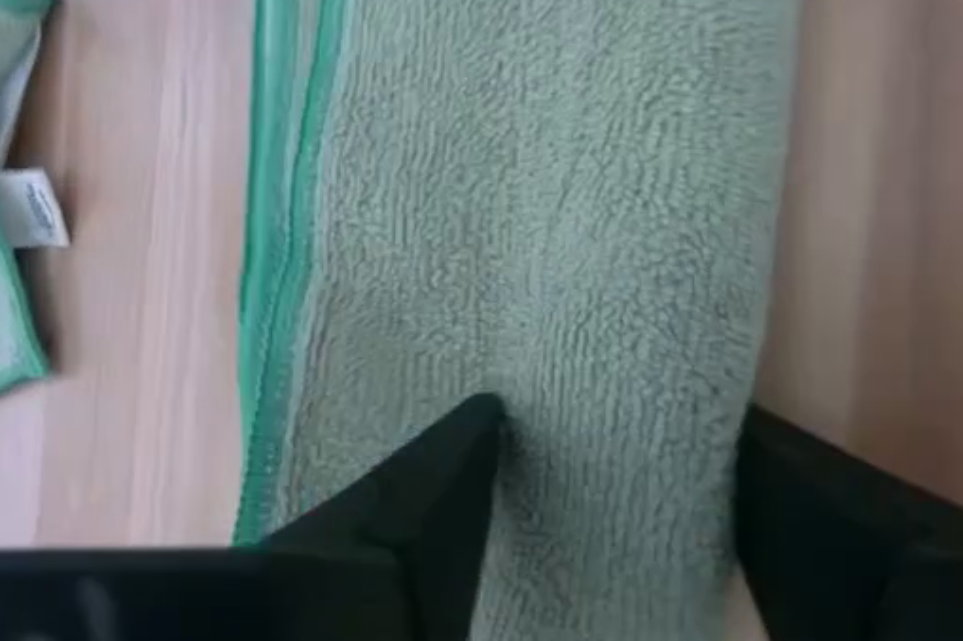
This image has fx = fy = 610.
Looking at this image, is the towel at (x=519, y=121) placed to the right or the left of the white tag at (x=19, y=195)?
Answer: right
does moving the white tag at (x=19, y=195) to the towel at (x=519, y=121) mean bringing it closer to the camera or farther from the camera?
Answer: closer
